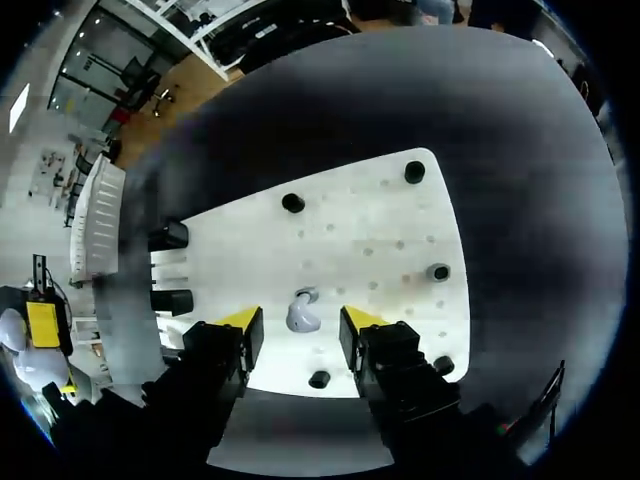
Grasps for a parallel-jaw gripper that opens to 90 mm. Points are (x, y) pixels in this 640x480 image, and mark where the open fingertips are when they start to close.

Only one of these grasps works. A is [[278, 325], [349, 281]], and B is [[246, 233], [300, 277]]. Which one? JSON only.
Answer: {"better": "A", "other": "misses"}

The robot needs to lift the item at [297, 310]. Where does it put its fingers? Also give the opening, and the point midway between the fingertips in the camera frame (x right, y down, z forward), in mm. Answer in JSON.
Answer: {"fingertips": [[280, 282], [345, 333]], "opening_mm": 51, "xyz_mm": [2, 45, 122]}

